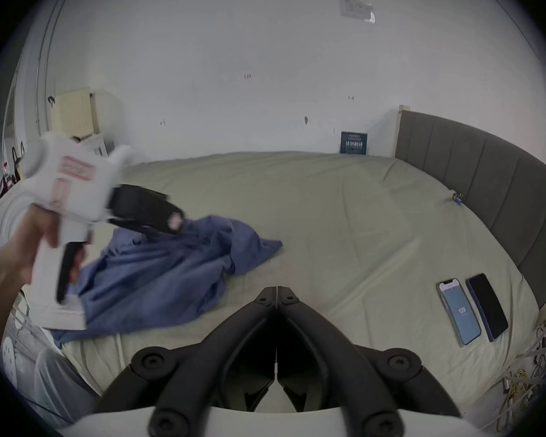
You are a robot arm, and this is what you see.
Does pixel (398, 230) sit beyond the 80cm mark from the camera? No.
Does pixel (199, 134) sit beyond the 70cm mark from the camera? Yes.
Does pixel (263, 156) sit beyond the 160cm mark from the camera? No.
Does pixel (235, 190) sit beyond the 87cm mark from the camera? No.
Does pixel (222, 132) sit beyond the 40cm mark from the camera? Yes.
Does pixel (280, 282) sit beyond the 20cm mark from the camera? Yes.
